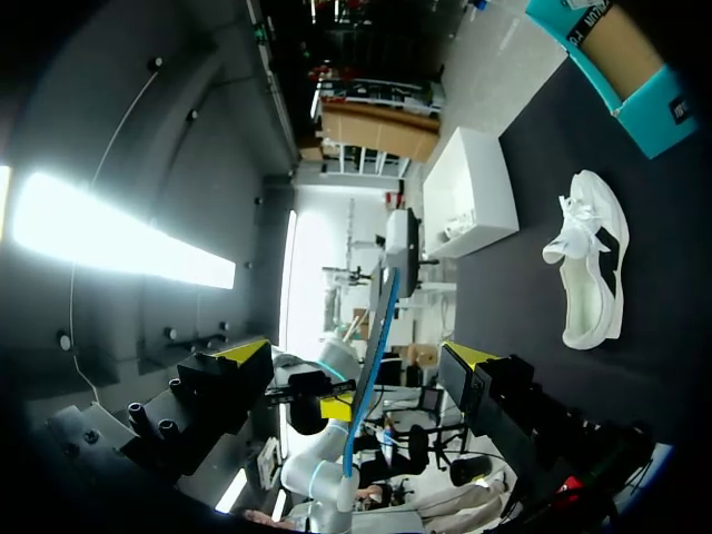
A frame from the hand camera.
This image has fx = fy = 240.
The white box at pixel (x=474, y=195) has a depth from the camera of 20 in.
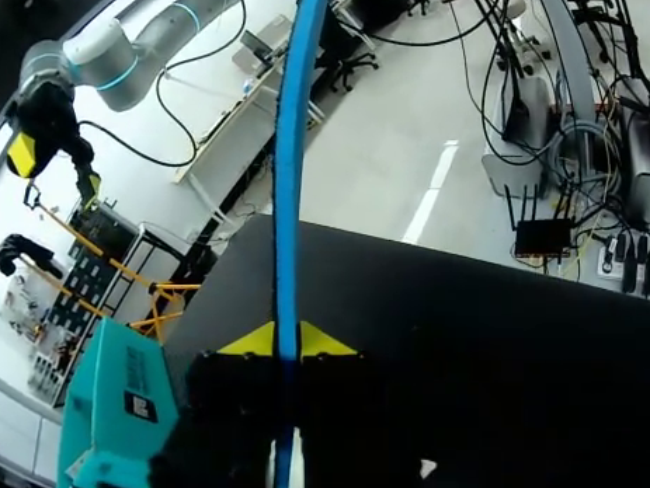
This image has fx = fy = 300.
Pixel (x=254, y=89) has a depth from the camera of 96 in.
